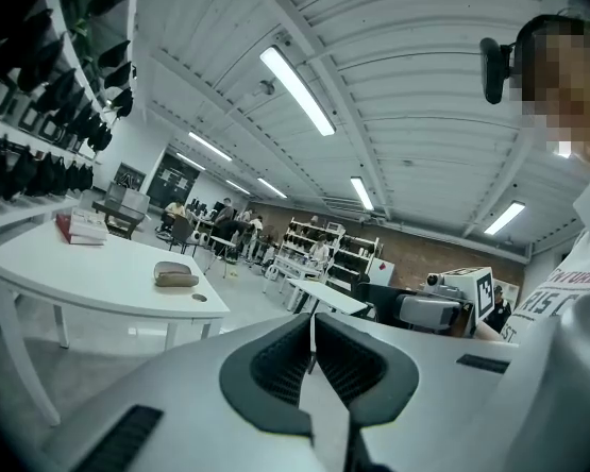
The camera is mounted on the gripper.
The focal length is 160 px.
Prompt: What distance separates the case near (x=175, y=274) from the camera?
Response: 53 cm

Prompt: Find the distance between pixel (x=267, y=235) and the camera.
Response: 482 cm

Prompt: 600 cm — is pixel (x=264, y=305) closer than that to the camera?
Response: yep

